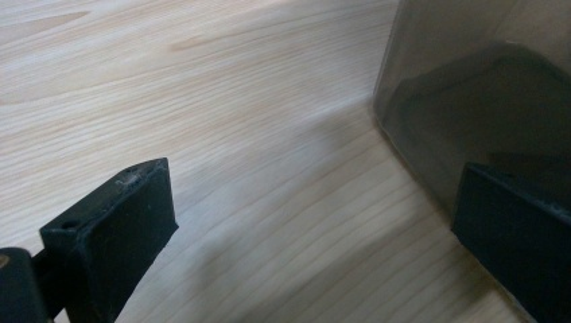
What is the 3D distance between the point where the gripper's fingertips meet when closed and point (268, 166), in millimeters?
28

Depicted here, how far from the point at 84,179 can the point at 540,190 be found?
0.162 meters

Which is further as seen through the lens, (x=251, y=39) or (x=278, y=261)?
(x=251, y=39)

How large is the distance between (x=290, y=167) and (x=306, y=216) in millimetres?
24

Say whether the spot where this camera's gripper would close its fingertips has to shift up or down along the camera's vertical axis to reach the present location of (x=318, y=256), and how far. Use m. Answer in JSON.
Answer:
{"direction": "down", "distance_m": 0.031}

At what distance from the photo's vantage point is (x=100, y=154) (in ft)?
0.443

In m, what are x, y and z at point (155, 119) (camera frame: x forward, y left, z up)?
(0.145, 0.065, 0.021)

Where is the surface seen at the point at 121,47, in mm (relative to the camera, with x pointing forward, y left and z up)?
(168, 95, 66)

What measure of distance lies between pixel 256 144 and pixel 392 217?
70 mm

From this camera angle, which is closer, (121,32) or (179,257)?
(179,257)

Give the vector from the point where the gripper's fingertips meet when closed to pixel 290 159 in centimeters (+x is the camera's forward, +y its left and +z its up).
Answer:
(2.4, 0.7, 0.9)

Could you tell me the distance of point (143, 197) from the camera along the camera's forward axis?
0.243 ft

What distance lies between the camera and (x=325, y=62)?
0.549 ft

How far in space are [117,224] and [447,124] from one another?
0.335 feet

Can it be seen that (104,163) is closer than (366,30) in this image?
Yes

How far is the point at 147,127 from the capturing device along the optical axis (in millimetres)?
143

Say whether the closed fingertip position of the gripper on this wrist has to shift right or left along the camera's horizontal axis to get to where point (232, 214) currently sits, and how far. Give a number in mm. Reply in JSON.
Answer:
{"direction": "left", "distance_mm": 32}

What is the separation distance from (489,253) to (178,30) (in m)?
0.187

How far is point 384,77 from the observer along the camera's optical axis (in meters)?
0.126

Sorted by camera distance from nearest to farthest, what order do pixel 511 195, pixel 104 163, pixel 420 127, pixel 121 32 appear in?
pixel 511 195
pixel 420 127
pixel 104 163
pixel 121 32

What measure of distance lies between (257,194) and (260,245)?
0.073 feet

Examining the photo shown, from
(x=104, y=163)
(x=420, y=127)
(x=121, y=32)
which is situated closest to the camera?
(x=420, y=127)

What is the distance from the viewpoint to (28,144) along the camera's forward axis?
0.446 ft

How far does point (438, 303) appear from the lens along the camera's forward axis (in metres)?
0.111

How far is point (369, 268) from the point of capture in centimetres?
11.6

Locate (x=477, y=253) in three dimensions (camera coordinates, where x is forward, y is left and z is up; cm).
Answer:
(8.2, -5.4, -2.6)

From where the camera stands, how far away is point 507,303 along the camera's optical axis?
112 millimetres
